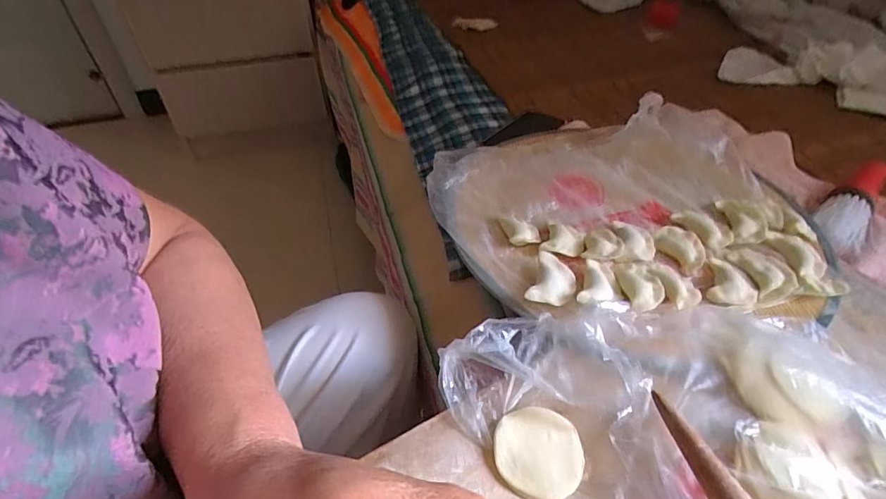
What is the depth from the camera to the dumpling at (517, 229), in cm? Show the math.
Edges: (500, 226), (541, 240)
True span across the line of sight: about 4.0 cm
Apparent span = sqrt((541 - 500)^2 + (240 - 226)^2) = 43 px
Focal length: about 480 px
Depth = focal length * true span / apparent span = 480 * 4.0 / 43 = 44.7 cm
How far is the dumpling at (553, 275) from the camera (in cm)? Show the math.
Edges: (552, 254), (536, 302)
True span across the line of sight: about 4.2 cm
Apparent span = sqrt((552 - 536)^2 + (302 - 254)^2) = 51 px
Depth = focal length * true span / apparent span = 480 * 4.2 / 51 = 39.5 cm
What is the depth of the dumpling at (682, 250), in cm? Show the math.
Edges: (659, 228), (702, 266)
True span across the line of sight: about 5.1 cm
Apparent span = sqrt((702 - 659)^2 + (266 - 228)^2) = 57 px
Depth = focal length * true span / apparent span = 480 * 5.1 / 57 = 42.9 cm
